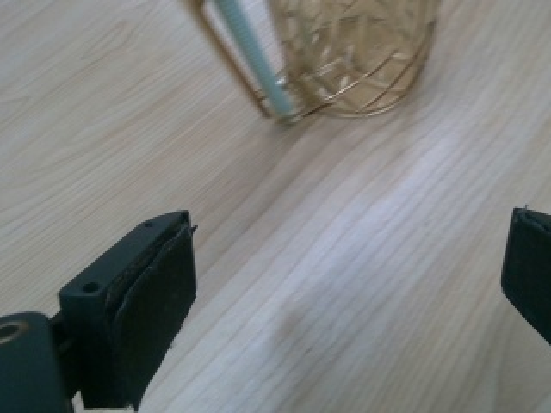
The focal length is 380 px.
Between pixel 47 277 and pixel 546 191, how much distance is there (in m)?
0.23

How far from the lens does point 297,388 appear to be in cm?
13.9

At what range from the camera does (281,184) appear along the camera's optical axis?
17.5 centimetres

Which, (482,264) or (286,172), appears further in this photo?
(286,172)

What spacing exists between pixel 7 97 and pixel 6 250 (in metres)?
0.10

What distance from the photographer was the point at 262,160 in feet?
0.60

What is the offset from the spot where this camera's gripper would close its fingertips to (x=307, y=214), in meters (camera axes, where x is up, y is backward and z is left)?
(0.004, -0.055, 0.006)

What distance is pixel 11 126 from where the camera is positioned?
22.8 centimetres

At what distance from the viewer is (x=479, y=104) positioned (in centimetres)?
17.1

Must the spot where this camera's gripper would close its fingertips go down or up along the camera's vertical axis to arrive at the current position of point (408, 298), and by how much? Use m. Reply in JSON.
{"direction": "down", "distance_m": 0.029}

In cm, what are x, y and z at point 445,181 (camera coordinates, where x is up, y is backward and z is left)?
(1.1, -16.0, -7.5)

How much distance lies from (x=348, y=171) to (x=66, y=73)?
0.19 metres

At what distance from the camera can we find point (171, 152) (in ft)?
0.64

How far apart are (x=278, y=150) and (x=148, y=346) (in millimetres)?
124

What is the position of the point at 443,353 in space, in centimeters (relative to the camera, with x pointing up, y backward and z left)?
(-5.5, -13.3, -6.2)

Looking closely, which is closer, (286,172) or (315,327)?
(315,327)

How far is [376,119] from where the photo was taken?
17.9 centimetres

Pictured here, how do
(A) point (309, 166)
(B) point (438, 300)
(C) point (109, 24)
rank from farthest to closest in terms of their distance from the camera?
(C) point (109, 24)
(A) point (309, 166)
(B) point (438, 300)

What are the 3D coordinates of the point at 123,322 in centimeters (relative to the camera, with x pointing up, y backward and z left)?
(-2.0, -6.6, 2.6)

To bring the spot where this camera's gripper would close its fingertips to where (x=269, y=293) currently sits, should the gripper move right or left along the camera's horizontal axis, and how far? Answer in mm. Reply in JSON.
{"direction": "left", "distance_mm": 22}

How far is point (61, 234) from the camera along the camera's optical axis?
0.19 m

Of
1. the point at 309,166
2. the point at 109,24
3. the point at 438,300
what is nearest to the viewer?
the point at 438,300

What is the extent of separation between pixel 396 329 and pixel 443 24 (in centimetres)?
16.3

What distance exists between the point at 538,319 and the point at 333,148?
117mm

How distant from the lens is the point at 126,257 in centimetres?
7.3

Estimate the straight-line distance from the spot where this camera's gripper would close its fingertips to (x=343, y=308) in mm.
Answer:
48

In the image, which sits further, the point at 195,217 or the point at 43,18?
the point at 43,18
